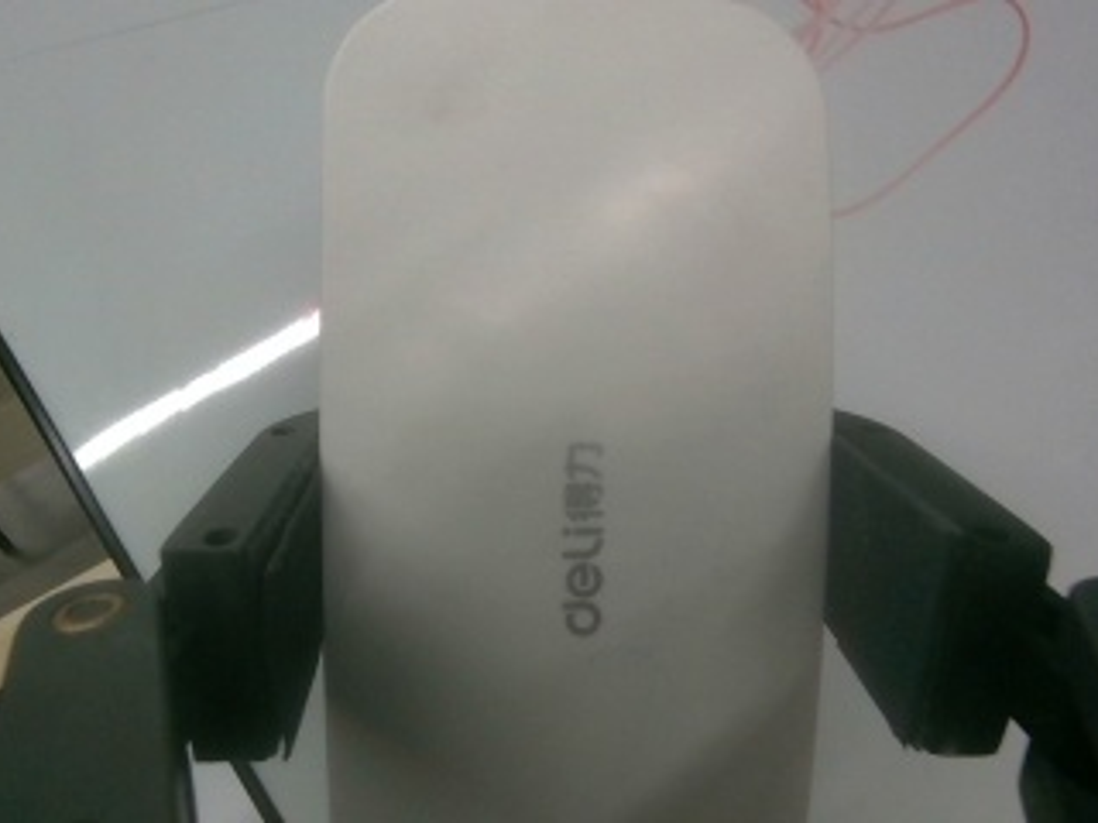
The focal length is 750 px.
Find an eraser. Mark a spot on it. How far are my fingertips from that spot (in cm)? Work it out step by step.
Where the fingertips would meet: pixel (561, 461), depth ≈ 11.4 cm
Eraser: pixel (567, 426), depth ≈ 8.5 cm
Forward = object depth − fingertip depth = 8.5 − 11.4 = -2.9 cm
Right of the fingertips ≈ -0.2 cm
Down from the fingertips ≈ -0.6 cm
Straight-line distance = √(forward² + right² + down²) = √((-2.9)² + (-0.2)² + (-0.6)²) = 3.0 cm
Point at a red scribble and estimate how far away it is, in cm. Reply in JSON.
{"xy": [917, 66], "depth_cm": 20.7}
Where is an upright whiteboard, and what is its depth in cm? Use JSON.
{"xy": [111, 221], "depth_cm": 16.4}
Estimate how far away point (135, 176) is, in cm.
16.6
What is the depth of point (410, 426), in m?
0.086
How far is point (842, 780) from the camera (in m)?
0.178
